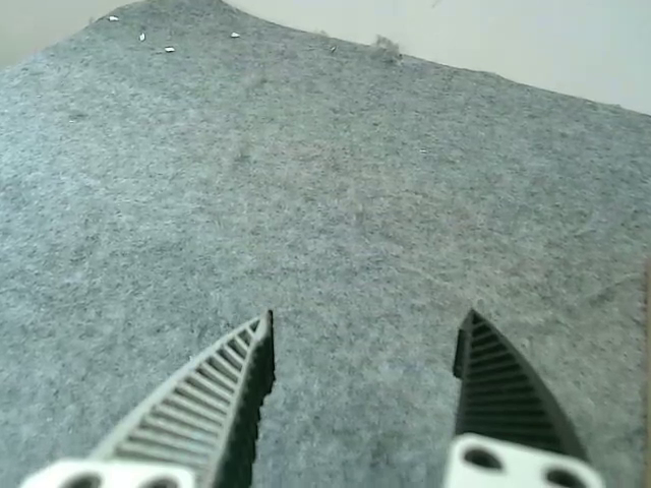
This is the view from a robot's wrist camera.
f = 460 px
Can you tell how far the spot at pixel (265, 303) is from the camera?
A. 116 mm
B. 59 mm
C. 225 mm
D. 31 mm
C. 225 mm
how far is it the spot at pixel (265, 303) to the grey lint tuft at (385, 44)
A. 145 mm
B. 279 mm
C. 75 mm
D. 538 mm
B. 279 mm
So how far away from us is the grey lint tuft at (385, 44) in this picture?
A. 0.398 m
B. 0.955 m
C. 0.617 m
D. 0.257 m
A. 0.398 m
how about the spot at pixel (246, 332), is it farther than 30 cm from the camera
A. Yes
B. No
B. No
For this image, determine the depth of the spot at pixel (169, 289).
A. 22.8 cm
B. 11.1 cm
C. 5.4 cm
A. 22.8 cm
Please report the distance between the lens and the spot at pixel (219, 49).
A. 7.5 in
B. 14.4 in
B. 14.4 in
